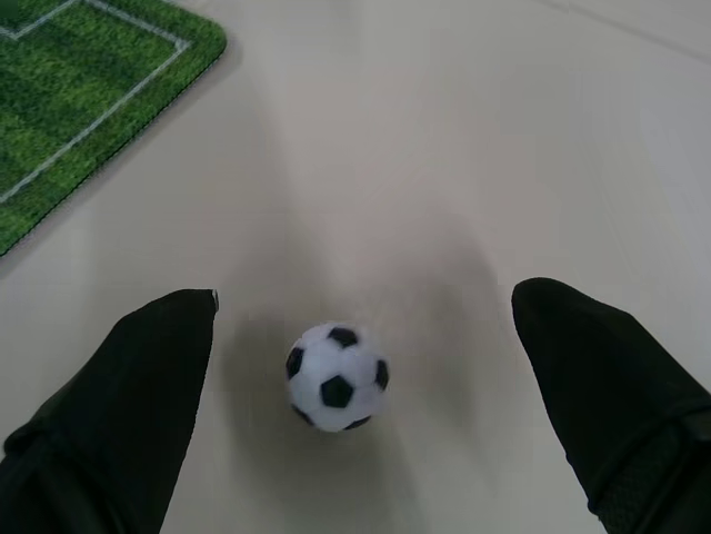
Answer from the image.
Input: How far from the camera would you say the soccer ball at (x=337, y=378) is (inches)?
Output: 3.6
Input: distance from camera to pixel (x=492, y=497) (inches)?
Output: 3.9
Input: What depth does the camera see pixel (x=100, y=35) at (inches)?
Output: 5.6
Input: Which object, pixel (x=532, y=342) or pixel (x=363, y=300), has more distance to the camera?
Output: pixel (x=363, y=300)
Input: Is pixel (x=166, y=492) out past 6 inches from the camera? Reply YES or NO.
Output: NO.
Input: Does the camera see pixel (x=131, y=26) from a shorter distance than pixel (x=351, y=439)? Reply YES or NO.
Output: NO.
Input: Any idea how far pixel (x=351, y=439) is from pixel (x=100, y=35) (inches)?
Output: 5.8
Input: Measure pixel (x=131, y=26) to the soccer ball at (x=337, y=378), straight line. [inches]
Output: 5.4
